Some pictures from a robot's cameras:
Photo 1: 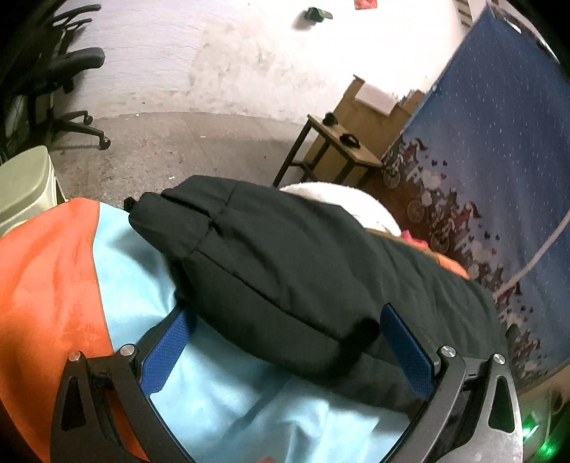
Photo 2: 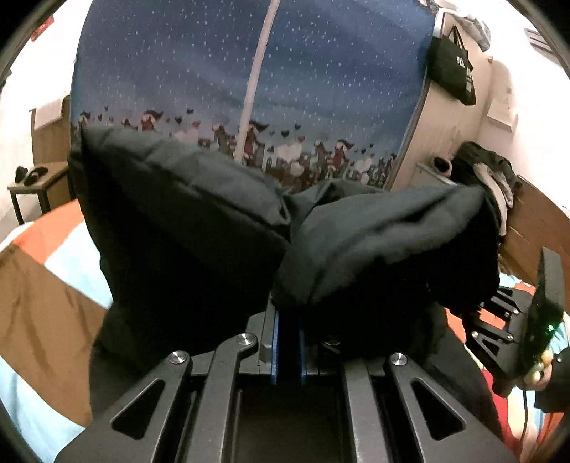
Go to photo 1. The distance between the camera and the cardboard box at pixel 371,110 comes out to 956 millimeters.
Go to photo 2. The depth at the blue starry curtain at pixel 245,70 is 545 millimeters.
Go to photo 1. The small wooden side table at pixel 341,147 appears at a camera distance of 775 millimeters.
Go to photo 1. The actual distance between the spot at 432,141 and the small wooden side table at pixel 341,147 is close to 408 millimeters.
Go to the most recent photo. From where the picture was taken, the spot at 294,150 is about 764 millimeters away.
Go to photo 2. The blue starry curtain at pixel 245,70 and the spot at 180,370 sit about 774 millimeters from each other.
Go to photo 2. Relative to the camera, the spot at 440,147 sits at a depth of 976 millimeters.
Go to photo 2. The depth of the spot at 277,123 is 681 millimeters.
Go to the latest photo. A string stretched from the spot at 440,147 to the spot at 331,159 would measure 784 millimeters.
